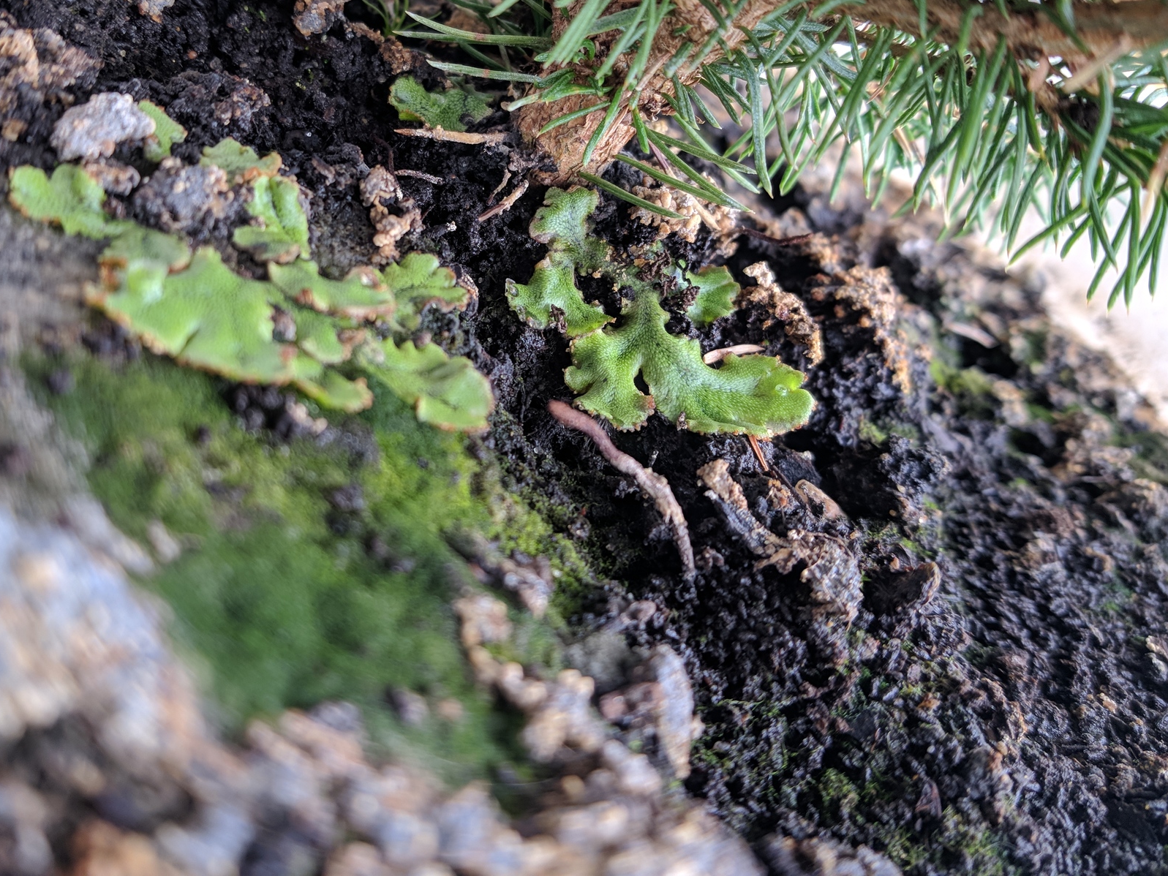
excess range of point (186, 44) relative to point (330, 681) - 0.040 m
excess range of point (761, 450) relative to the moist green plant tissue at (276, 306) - 0.021 m
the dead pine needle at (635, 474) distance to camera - 0.099 m
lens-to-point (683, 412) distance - 0.107 m
